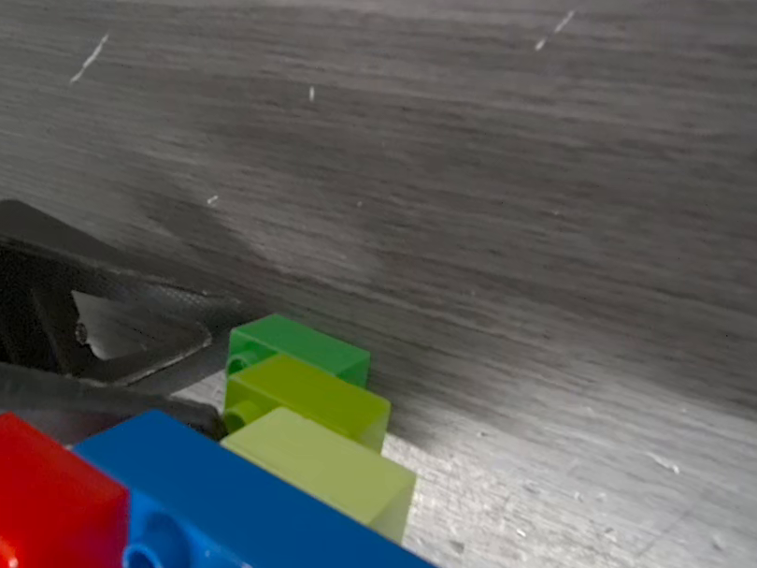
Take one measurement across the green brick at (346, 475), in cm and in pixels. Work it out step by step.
Physical span: about 3.3 cm
Opposite edges: (251, 423), (408, 509)
Span in pixels = sqrt((408 - 251)^2 + (509 - 423)^2) = 179 px
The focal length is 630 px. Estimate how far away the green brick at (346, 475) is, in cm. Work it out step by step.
Distance from the camera = focal length * physical span / span in pixels = 630 * 3.3 / 179 = 11.6 cm
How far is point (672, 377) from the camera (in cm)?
12.7
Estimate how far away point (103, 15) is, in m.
0.19
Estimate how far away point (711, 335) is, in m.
0.12
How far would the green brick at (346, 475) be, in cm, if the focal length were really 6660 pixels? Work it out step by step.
Distance from the camera = focal length * physical span / span in pixels = 6660 * 3.3 / 179 = 122.8 cm
